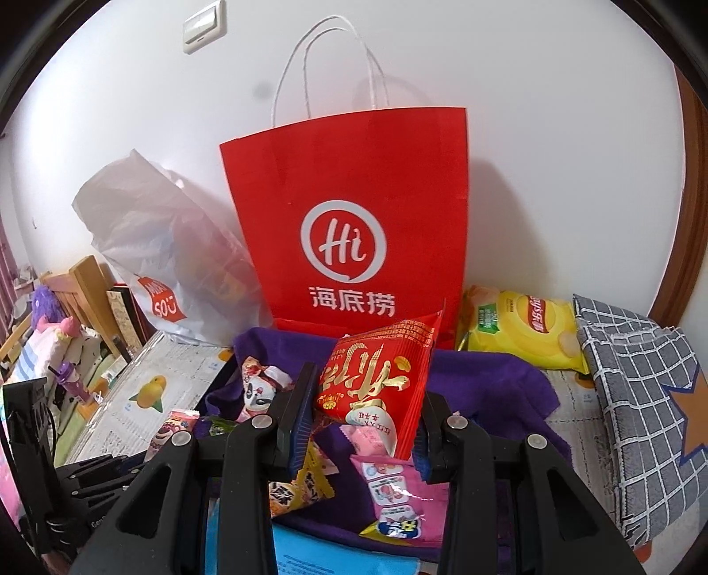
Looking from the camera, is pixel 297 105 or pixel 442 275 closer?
pixel 442 275

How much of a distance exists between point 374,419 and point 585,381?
1.087 feet

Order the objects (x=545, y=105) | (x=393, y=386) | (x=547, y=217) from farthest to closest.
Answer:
(x=547, y=217) → (x=545, y=105) → (x=393, y=386)

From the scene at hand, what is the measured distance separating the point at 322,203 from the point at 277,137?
0.073 metres

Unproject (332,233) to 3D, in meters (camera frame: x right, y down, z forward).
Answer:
(-0.025, -0.062, 0.244)

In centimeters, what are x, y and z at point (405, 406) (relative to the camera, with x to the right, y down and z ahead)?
(1.3, 3.1, 7.4)

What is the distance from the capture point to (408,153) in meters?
0.180

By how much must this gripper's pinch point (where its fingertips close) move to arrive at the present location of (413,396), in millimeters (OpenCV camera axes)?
(15, -9, -53)

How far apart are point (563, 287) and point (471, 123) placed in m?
0.273

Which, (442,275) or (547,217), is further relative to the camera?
(547,217)

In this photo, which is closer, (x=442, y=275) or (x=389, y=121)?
(x=389, y=121)

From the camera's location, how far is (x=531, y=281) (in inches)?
13.51

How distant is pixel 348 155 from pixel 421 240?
0.304 feet

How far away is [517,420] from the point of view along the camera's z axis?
19.9 cm

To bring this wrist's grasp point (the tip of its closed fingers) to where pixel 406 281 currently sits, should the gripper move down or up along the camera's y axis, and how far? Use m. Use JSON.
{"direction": "up", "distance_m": 0.055}

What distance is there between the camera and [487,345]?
0.912 ft

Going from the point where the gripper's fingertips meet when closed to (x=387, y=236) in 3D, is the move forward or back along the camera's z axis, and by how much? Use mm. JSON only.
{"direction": "forward", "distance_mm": 100}

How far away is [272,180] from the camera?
224 mm

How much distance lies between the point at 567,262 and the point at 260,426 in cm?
42.2

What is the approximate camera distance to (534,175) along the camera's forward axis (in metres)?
0.267

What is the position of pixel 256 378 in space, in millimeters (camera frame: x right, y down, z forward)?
(-98, 73, 238)

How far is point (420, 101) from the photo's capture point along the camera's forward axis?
253 mm

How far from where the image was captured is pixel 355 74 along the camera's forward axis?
0.811ft

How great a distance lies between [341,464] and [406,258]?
0.198 meters

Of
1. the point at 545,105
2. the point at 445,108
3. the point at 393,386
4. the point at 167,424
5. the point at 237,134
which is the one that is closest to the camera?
the point at 393,386

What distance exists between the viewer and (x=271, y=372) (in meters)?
0.247

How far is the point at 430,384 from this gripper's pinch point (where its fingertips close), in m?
0.180
